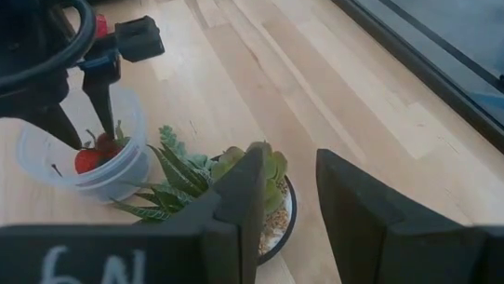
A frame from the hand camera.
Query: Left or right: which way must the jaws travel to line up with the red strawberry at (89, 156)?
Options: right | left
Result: left
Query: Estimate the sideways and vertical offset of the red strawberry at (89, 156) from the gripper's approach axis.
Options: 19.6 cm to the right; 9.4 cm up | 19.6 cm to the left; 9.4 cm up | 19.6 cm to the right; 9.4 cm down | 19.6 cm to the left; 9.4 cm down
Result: 19.6 cm to the left; 9.4 cm down
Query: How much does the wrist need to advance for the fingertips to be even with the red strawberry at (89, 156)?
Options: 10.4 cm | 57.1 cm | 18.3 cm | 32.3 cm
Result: 18.3 cm
